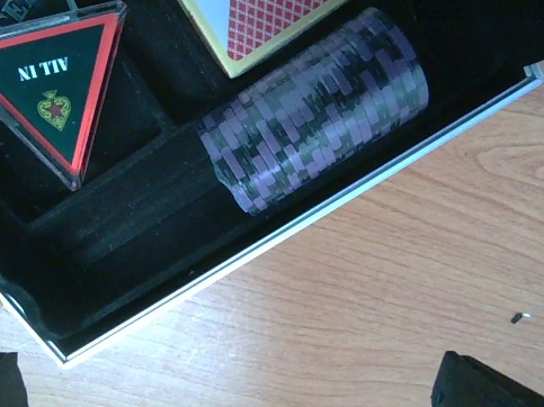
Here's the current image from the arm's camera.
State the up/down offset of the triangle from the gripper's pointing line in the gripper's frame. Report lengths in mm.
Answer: 51 millimeters up
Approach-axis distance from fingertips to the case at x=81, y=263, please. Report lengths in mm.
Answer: roughly 96 millimeters
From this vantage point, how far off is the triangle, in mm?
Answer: roughly 160 millimeters
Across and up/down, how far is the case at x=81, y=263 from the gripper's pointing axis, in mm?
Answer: 67 millimeters to the left and 30 millimeters down
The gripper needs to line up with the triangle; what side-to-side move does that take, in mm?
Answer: 69 millimeters to the left
